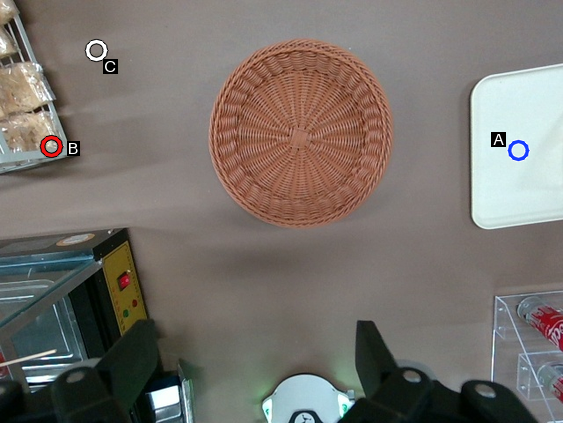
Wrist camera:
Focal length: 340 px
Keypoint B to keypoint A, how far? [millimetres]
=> 797
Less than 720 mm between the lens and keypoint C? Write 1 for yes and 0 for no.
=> 1
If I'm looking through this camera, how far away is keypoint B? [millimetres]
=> 569
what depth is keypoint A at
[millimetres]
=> 586
